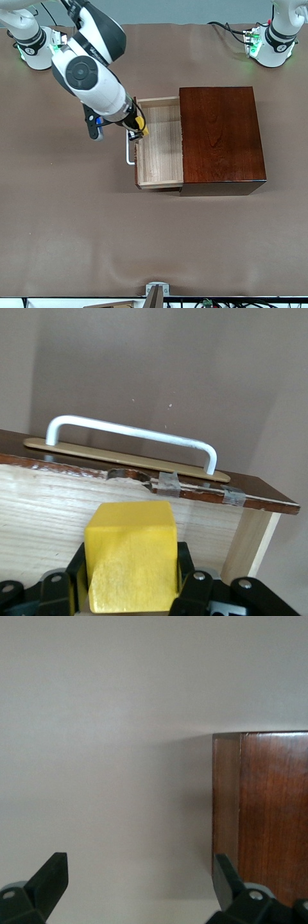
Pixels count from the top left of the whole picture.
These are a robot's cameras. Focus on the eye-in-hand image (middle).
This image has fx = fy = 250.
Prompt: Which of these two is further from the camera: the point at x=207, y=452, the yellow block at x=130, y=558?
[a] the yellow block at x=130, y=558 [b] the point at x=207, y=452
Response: b

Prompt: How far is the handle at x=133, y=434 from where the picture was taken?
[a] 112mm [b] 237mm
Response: b

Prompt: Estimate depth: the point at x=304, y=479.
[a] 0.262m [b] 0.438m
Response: b

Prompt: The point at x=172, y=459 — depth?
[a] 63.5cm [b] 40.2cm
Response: b

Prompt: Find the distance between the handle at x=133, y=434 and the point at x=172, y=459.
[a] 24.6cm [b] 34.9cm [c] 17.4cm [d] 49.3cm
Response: c

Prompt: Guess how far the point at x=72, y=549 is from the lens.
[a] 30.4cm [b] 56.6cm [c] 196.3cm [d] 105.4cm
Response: a

